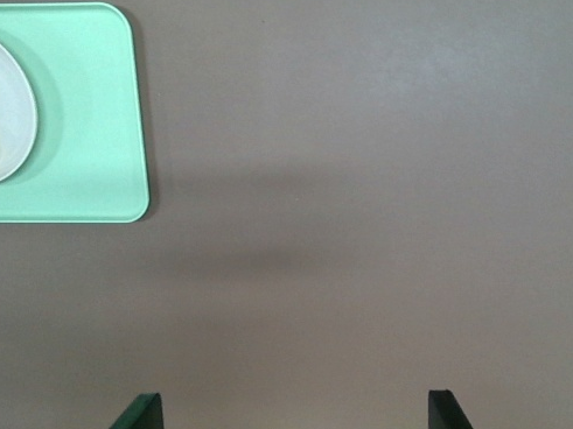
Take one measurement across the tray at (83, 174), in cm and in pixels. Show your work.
Actual size ≈ 27.0 cm
Edge pixels: (49, 4), (49, 222)
Apparent size = 222 - 4 = 218 px
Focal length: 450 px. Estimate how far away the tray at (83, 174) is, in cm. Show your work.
Depth = focal length × actual size / apparent size = 450 × 27.0 / 218 = 55.7 cm
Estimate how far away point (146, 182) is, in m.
0.579
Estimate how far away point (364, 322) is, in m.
0.617
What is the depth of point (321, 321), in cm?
62.0
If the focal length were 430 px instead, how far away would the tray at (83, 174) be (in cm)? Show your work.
Depth = focal length × actual size / apparent size = 430 × 27.0 / 218 = 53.3 cm
